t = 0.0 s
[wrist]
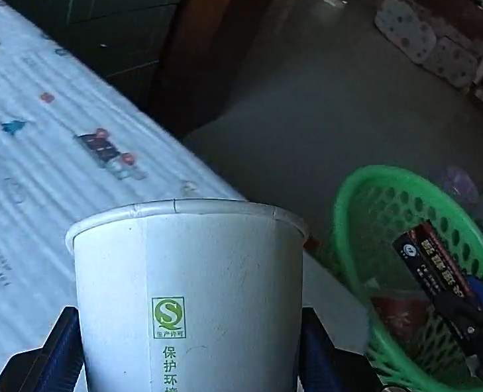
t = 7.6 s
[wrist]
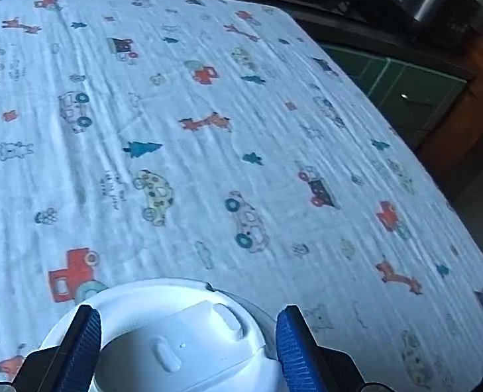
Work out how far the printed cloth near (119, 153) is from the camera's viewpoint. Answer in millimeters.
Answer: Roughly 303 mm.
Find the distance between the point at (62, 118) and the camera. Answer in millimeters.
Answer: About 304 mm.
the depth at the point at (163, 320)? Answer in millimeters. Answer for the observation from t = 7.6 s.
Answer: About 122 mm from the camera.
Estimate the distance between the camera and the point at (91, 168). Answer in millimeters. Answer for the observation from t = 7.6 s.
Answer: Looks like 283 mm.
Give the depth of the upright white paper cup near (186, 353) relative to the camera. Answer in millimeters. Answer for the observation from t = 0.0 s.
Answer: The depth is 84 mm.
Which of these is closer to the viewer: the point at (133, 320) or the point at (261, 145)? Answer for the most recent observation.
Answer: Looks like the point at (133, 320).
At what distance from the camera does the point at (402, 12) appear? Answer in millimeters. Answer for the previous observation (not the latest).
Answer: The point at (402, 12) sits about 3337 mm away.
